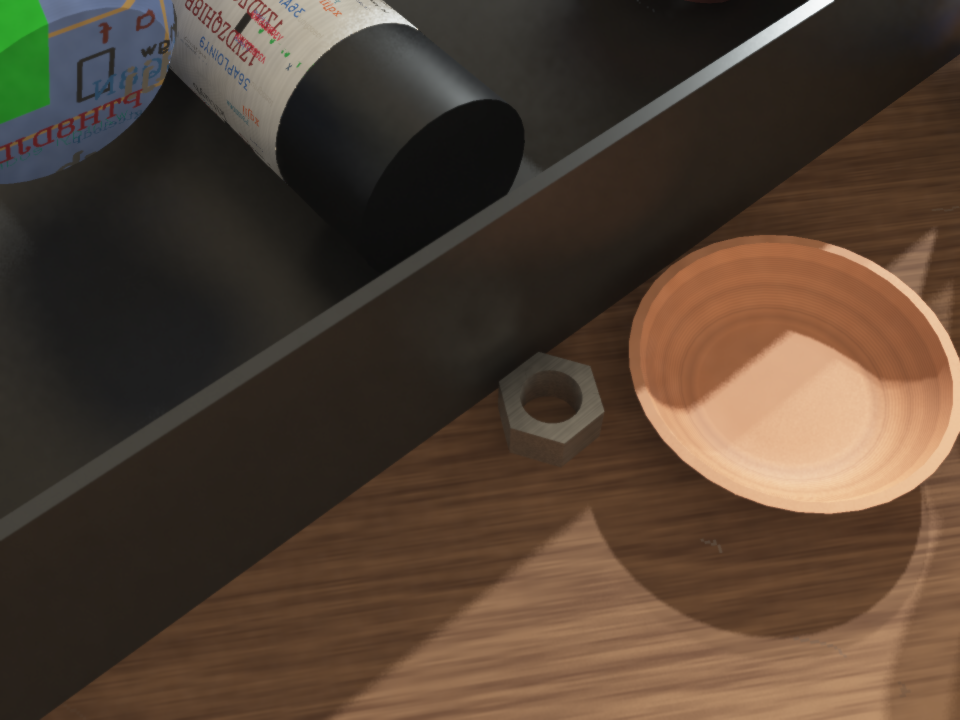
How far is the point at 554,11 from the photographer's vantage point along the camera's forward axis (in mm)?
399

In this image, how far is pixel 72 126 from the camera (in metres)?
0.291

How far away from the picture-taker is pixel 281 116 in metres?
0.304

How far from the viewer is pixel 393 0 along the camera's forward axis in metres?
0.402

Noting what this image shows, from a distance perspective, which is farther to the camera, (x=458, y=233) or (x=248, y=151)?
(x=248, y=151)

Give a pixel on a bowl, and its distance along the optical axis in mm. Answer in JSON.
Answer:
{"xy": [796, 374], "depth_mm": 311}

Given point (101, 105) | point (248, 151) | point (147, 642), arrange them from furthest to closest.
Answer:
point (248, 151) → point (101, 105) → point (147, 642)

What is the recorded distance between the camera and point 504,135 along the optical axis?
31.1 cm

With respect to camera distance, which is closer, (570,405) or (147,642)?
(147,642)

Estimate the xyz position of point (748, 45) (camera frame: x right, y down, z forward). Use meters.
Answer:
(0.069, -0.081, 0.283)

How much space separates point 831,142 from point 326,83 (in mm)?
172

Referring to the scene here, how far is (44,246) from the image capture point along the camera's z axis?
1.104ft

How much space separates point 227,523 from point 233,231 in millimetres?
114

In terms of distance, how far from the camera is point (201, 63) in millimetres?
324

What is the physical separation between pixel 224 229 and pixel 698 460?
162 millimetres

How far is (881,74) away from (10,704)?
0.309 meters

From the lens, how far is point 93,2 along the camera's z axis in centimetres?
25.6

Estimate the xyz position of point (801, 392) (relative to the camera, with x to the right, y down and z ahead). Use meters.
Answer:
(0.090, 0.009, 0.308)
